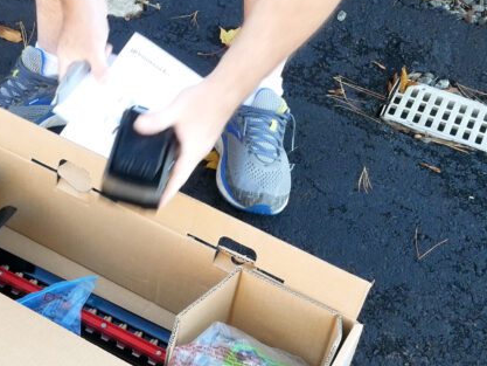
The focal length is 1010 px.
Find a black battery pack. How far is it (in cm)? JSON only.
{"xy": [139, 164], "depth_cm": 130.9}
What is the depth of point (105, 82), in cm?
161.7
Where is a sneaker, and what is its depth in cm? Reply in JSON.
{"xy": [257, 156], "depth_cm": 176.6}
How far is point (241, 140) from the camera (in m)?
1.792
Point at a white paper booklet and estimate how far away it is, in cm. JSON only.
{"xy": [122, 92], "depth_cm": 162.5}
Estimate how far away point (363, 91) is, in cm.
203.3
